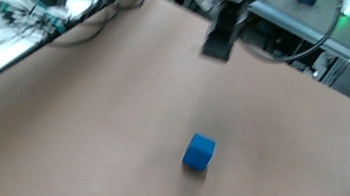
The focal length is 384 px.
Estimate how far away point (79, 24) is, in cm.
107.8
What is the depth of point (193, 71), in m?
1.14
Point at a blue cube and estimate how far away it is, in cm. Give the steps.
Position in the image: (199, 152)
Edge pixels: (192, 169), (206, 137)
Span in pixels = sqrt((206 - 192)^2 + (169 - 137)^2) = 35 px
Physical span ≈ 7.7 cm
Depth = focal length * physical span / span in pixels = 384 * 7.7 / 35 = 84.5 cm
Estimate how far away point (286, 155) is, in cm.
101.2
